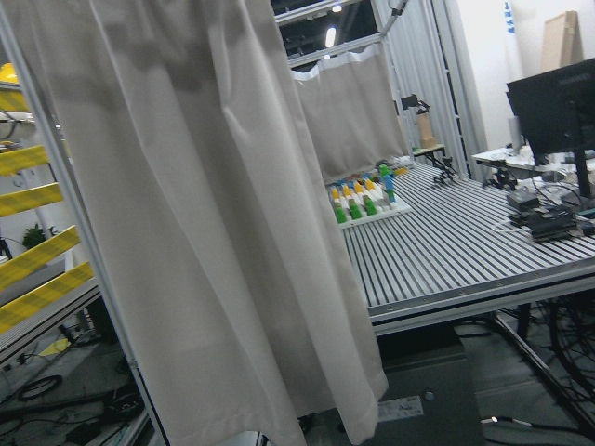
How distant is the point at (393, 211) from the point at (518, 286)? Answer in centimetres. roughly 81.0 cm
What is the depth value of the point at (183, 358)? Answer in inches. Close to 28.7 in.
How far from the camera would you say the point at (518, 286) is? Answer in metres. That's 0.887 m.
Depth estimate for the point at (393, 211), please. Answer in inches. I'd say 65.9 in.
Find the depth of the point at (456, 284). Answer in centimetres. Roughly 94.8 cm.
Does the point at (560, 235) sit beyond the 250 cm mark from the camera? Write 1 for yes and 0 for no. 0
